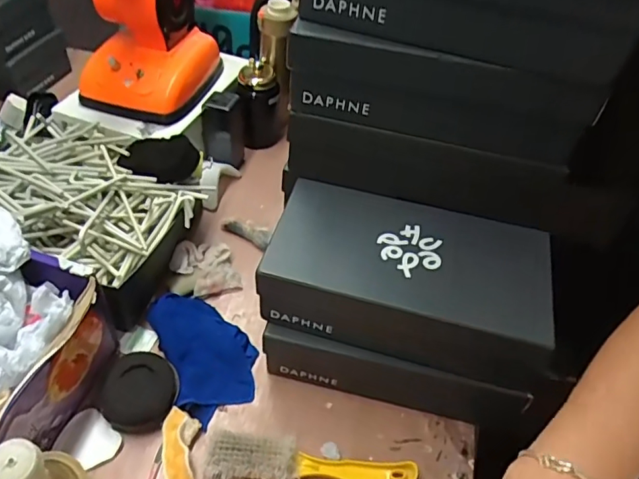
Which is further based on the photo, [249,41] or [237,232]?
[249,41]

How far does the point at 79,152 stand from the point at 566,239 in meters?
0.93

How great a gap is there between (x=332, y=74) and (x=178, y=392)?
0.40 metres

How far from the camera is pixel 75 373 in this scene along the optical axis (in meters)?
0.57

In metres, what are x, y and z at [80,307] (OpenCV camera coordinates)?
(-0.256, 0.073, 0.545)

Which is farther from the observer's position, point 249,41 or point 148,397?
point 249,41

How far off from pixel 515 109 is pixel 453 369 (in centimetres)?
27.4

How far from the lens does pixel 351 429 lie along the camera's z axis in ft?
2.07

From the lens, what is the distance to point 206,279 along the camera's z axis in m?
0.72

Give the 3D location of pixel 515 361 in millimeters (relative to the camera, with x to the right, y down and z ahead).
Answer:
(196, 122, 538)

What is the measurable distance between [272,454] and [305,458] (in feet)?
0.14

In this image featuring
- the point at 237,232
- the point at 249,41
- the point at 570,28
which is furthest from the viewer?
the point at 249,41

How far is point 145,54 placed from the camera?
78.0 cm

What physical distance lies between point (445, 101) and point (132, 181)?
427mm

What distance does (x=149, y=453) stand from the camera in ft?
1.91

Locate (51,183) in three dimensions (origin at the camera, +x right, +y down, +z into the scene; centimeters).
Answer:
(-35.1, -7.4, 66.3)

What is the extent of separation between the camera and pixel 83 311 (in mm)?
546

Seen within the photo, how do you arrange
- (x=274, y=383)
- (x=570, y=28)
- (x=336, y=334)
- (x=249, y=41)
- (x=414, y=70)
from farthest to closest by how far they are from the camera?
(x=249, y=41)
(x=274, y=383)
(x=336, y=334)
(x=414, y=70)
(x=570, y=28)

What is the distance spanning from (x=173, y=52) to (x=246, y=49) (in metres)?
0.24

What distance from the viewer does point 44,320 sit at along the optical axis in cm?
51.6

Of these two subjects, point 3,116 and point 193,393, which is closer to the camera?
point 193,393

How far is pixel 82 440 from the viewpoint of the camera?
580 mm

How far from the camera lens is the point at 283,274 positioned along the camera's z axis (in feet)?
1.75
